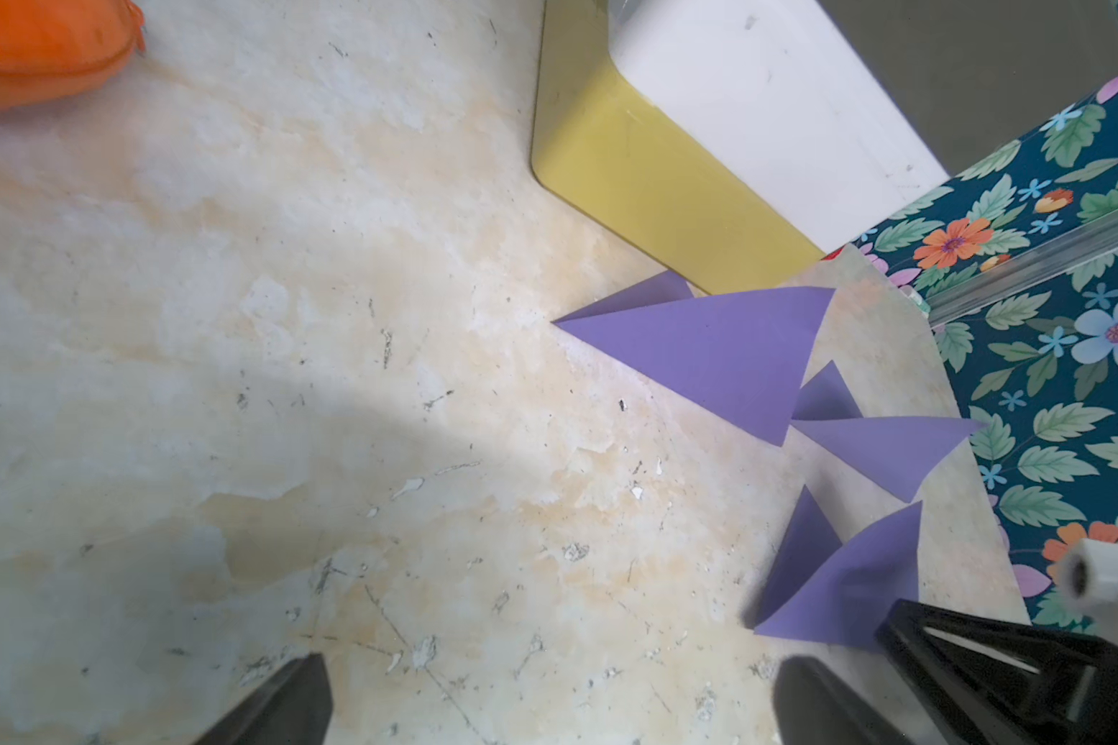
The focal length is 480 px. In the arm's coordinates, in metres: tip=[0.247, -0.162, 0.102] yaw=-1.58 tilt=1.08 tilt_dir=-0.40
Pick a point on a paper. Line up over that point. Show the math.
Paper: pixel (721, 346)
Where the gripper would land: (400, 680)
Offset right in the image ~ 0.143 m
Offset up in the image ~ 0.156 m
Image right, in the arm's axes = (cos(yaw), sin(yaw)) = (cos(-1.58), sin(-1.58)) = (-0.009, -1.000)
Image up, in the arm's axes = (-sin(yaw), cos(yaw)) = (1.000, -0.009)
Move = offset right * image right + offset up * image up = 0.143 * (-0.009, -1.000) + 0.156 * (1.000, -0.009) = (0.155, -0.144) m
Goal = tip + move = (0.247, -0.162) + (0.155, -0.144) = (0.402, -0.306) m
Length of the move = sqrt(0.155**2 + (-0.144)**2) = 0.212 m
Already lined up (within 0.02 m)? 0.212 >= 0.02, so no
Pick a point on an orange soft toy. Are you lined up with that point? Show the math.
Orange soft toy: pixel (2, 41)
Where the gripper would land: (400, 680)
Offset right in the image ~ -0.140 m
Offset up in the image ~ 0.138 m
Image right, in the arm's axes = (cos(yaw), sin(yaw)) = (cos(-1.58), sin(-1.58)) = (-0.009, -1.000)
Image up, in the arm's axes = (-sin(yaw), cos(yaw)) = (1.000, -0.009)
Move = offset right * image right + offset up * image up = -0.140 * (-0.009, -1.000) + 0.138 * (1.000, -0.009) = (0.139, 0.139) m
Goal = tip + move = (0.247, -0.162) + (0.139, 0.139) = (0.386, -0.023) m
Length of the move = sqrt(0.139**2 + 0.139**2) = 0.197 m
Lined up (within 0.02 m)? 0.197 >= 0.02, so no
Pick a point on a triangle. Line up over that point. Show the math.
Triangle: pixel (894, 449)
Where the gripper would land: (400, 680)
Offset right in the image ~ 0.370 m
Offset up in the image ~ 0.155 m
Image right, in the arm's axes = (cos(yaw), sin(yaw)) = (cos(-1.58), sin(-1.58)) = (-0.009, -1.000)
Image up, in the arm's axes = (-sin(yaw), cos(yaw)) = (1.000, -0.009)
Move = offset right * image right + offset up * image up = 0.370 * (-0.009, -1.000) + 0.155 * (1.000, -0.009) = (0.152, -0.371) m
Goal = tip + move = (0.247, -0.162) + (0.152, -0.371) = (0.399, -0.533) m
Length of the move = sqrt(0.152**2 + (-0.371)**2) = 0.401 m
Already lined up (within 0.02 m)? 0.401 >= 0.02, so no
